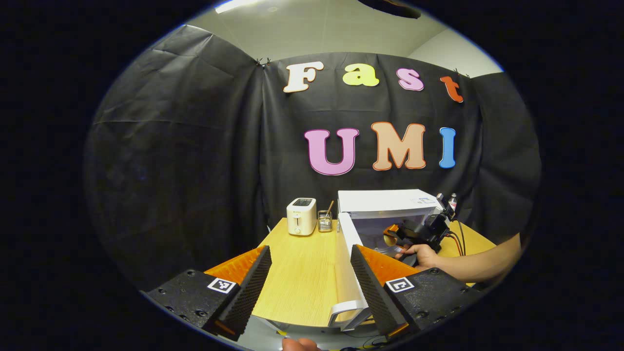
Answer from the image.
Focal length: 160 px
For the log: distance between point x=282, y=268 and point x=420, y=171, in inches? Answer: Around 35.1 in
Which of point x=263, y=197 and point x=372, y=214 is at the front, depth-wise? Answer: Point x=372, y=214
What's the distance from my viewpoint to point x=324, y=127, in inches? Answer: Around 33.2 in
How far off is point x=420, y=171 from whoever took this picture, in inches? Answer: Around 29.7 in
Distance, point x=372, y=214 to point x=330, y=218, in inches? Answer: Around 14.1 in
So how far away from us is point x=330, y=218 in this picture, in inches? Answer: Around 29.3 in
